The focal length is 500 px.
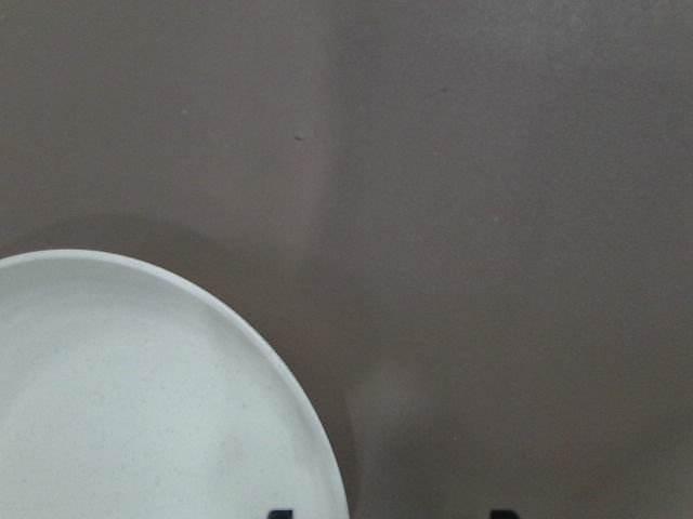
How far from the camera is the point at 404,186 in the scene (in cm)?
17.9

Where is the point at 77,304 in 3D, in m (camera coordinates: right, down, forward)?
(-0.104, 0.018, 0.193)

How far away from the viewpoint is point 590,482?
0.17 meters

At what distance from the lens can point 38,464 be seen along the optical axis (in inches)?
8.16

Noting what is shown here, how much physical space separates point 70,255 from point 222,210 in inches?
2.14

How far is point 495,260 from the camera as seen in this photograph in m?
0.17

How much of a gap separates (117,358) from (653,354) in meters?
0.20

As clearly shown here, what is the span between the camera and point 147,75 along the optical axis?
0.19 m

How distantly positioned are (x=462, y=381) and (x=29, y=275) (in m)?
0.16

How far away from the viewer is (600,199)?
167 millimetres

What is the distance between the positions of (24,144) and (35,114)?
0.01m

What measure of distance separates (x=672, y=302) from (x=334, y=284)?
0.11 meters

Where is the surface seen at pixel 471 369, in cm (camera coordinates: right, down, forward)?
(4.4, 4.0, 17.8)

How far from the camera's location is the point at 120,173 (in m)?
0.20

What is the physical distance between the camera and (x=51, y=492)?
0.678 feet

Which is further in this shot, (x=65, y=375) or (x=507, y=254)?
(x=65, y=375)

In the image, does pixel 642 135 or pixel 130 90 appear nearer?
pixel 642 135

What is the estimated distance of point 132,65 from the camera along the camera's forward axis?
19.5cm

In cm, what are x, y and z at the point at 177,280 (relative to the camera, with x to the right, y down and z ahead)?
(-5.9, 0.8, 17.3)

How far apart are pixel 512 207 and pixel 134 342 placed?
151mm
